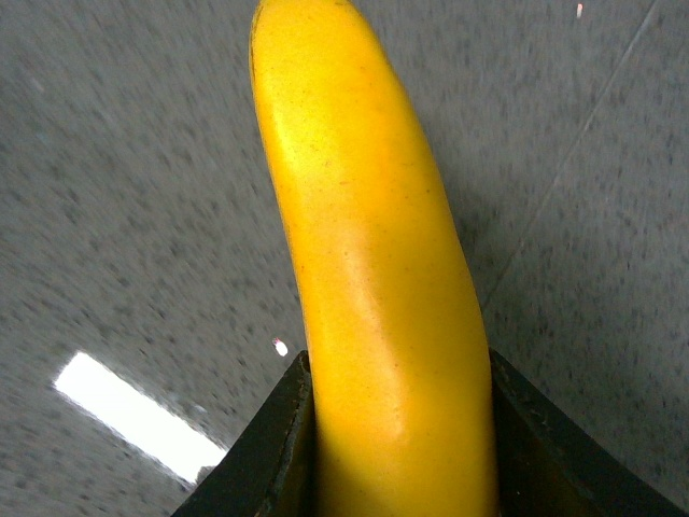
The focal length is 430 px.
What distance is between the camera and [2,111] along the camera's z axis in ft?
0.541

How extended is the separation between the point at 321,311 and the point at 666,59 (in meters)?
0.193

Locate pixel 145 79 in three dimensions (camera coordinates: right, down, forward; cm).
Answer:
(-7.9, -7.3, 16.9)

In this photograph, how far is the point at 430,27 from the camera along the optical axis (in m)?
0.178

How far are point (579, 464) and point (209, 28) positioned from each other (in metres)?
0.192

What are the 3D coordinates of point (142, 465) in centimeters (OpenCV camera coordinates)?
(-6.5, 6.4, 13.5)

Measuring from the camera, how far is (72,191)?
157 mm

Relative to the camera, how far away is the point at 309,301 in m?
0.081

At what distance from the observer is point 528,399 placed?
0.252 ft

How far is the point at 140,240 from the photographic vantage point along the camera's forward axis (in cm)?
15.3

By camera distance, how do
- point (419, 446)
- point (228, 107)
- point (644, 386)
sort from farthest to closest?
point (228, 107) > point (644, 386) > point (419, 446)

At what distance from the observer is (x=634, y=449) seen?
140 mm

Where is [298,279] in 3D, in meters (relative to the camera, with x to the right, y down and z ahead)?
(-0.009, 0.003, 0.084)

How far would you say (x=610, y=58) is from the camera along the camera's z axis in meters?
0.176

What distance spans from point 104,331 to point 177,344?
25 millimetres

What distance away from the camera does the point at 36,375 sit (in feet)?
0.465

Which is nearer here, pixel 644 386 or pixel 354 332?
pixel 354 332

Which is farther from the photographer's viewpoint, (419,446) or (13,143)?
(13,143)

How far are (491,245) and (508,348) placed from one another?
0.122 feet

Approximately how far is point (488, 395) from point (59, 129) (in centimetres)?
17.7

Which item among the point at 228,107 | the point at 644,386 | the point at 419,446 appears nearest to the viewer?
the point at 419,446

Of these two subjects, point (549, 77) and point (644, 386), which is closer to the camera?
point (644, 386)

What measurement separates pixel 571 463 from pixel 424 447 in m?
0.022
